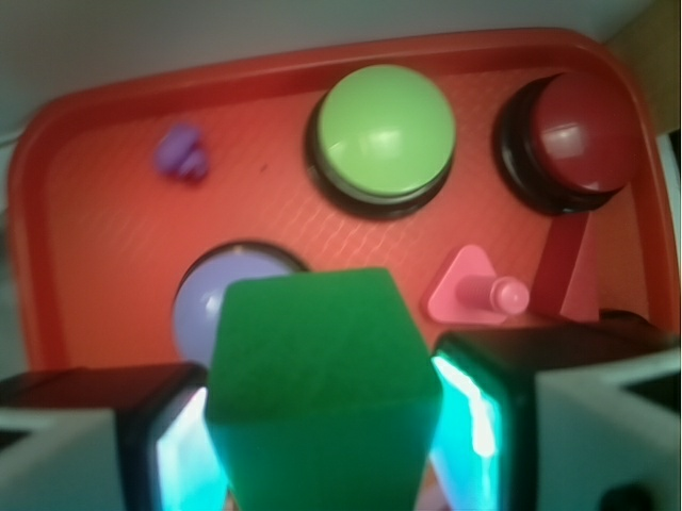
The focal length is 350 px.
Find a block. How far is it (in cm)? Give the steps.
Position in the image: (565, 293)
Edges: (538, 267), (596, 267)
Size in pixels = 596 − 538 = 58 px
Physical size ≈ 3.1 cm
Distance from the camera = focal length × physical size / size in pixels = 350 × 3.1 / 58 = 18.7 cm
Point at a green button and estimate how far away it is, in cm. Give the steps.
Position in the image: (387, 121)
Edges: (318, 130), (454, 130)
Size in pixels = 454 − 318 = 136 px
Physical size ≈ 7.2 cm
Distance from the camera = focal length × physical size / size in pixels = 350 × 7.2 / 136 = 18.5 cm
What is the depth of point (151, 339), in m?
0.21
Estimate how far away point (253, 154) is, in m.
0.22
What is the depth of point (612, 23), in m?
0.20
